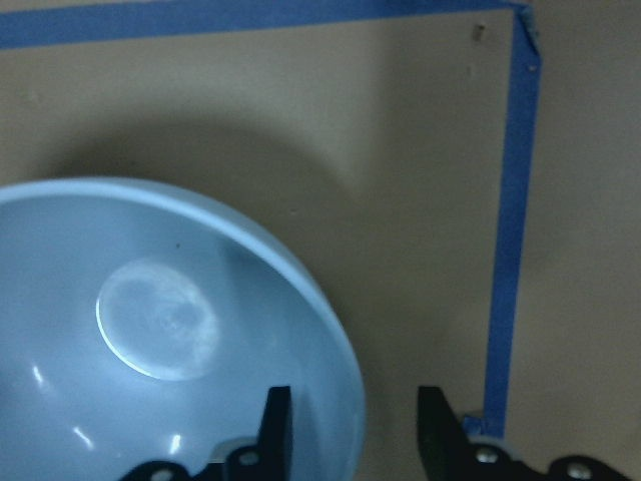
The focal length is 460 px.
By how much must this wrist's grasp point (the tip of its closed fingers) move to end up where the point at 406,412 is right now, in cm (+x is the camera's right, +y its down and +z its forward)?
(2.3, 1.5, 3.6)

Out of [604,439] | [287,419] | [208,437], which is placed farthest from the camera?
[604,439]

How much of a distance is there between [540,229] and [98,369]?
16.9 cm

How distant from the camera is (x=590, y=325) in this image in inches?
7.16

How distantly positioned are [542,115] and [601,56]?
24 mm

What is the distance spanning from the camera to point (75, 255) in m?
0.152

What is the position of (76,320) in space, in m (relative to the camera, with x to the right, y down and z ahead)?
(-0.088, 0.029, 0.165)

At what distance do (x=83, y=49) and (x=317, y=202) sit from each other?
8.7cm

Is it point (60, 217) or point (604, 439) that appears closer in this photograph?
point (60, 217)

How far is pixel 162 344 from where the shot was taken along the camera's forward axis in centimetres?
17.5

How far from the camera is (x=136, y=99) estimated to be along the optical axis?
14.7cm

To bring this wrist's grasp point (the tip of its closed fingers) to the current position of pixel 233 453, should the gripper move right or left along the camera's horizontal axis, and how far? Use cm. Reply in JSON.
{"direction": "left", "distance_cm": 3.4}

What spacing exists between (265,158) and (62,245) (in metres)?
0.070

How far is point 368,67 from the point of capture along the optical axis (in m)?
0.145

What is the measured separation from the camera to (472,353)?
7.30 inches

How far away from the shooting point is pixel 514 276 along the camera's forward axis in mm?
173

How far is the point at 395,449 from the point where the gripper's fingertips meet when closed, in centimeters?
5.8

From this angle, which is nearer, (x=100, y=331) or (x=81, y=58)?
(x=81, y=58)

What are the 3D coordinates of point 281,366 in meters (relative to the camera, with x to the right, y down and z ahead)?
(-0.016, 0.046, 0.169)

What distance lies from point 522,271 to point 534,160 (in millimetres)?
41

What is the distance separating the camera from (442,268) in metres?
0.171

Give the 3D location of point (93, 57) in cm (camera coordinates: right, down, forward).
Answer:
(-7.1, -5.6, 14.2)

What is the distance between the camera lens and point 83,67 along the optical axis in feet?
0.469

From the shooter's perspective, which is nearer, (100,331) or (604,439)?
(100,331)

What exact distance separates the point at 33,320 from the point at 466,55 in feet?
0.541

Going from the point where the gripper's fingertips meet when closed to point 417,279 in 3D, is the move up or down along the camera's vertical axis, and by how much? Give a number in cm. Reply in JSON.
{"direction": "up", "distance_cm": 4.4}

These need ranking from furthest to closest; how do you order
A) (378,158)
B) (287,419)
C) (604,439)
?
(604,439)
(378,158)
(287,419)
